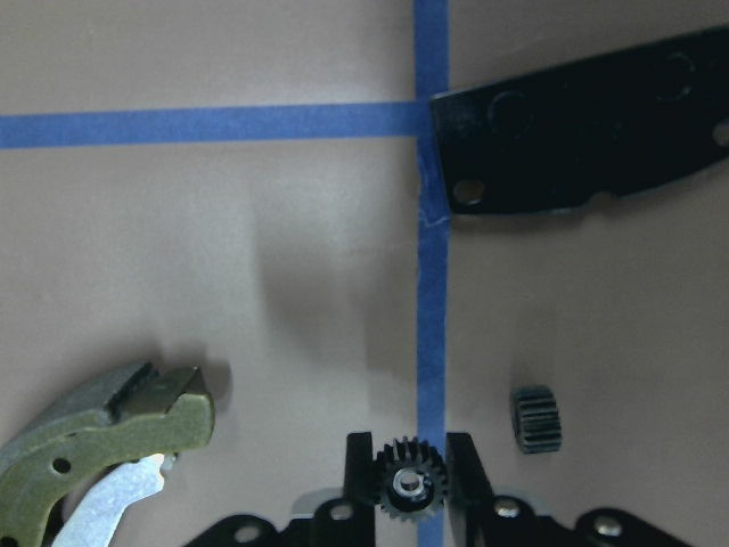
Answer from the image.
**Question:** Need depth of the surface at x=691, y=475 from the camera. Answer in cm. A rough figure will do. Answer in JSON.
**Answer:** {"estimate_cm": 20}

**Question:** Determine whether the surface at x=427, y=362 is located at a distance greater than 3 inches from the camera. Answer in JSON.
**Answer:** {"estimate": true}

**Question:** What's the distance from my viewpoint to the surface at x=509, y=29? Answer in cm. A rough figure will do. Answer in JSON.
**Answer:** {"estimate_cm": 15}

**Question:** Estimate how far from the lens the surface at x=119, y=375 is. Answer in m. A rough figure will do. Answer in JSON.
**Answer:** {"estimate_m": 0.18}

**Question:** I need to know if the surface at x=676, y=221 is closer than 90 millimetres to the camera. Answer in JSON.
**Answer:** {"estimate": false}

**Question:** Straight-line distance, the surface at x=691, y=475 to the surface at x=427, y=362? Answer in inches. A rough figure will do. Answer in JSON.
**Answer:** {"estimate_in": 4}

